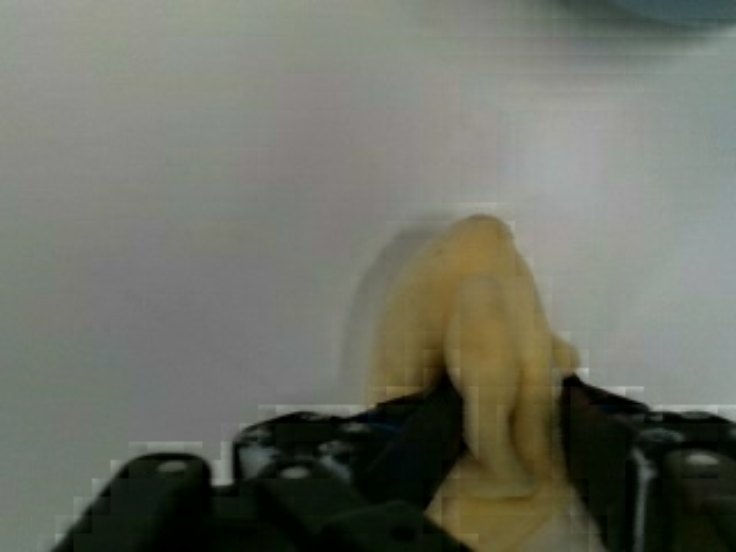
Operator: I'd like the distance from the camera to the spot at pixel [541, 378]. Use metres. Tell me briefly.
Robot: About 0.159 meters from the camera.
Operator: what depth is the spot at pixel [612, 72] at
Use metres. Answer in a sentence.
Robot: It's 0.168 meters away.
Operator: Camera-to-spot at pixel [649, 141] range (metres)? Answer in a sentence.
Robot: I'd estimate 0.169 meters.
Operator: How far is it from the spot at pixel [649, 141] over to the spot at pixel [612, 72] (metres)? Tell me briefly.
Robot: ~0.018 meters
